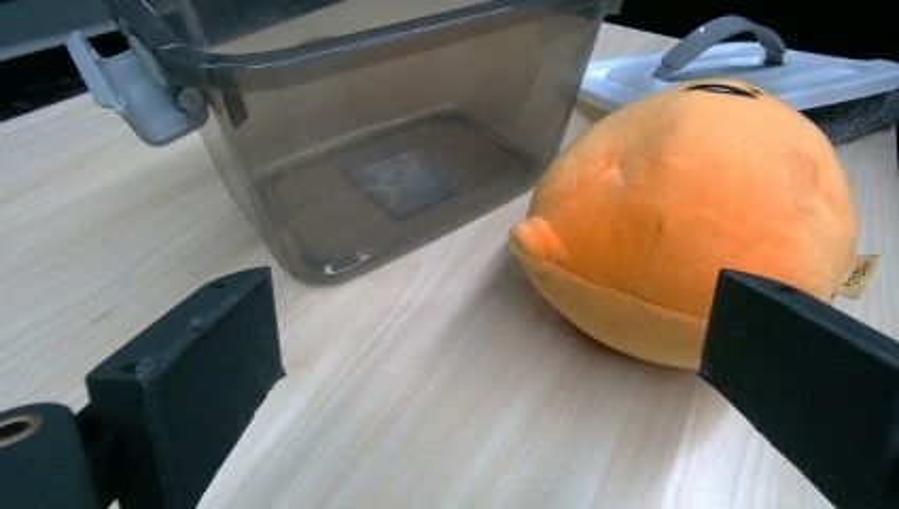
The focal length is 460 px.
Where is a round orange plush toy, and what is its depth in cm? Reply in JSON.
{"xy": [688, 213], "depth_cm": 15.6}
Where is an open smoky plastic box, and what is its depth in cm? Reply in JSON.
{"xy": [372, 138], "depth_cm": 20.0}
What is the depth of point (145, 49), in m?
0.17
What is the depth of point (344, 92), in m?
0.18
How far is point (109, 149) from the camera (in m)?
0.34
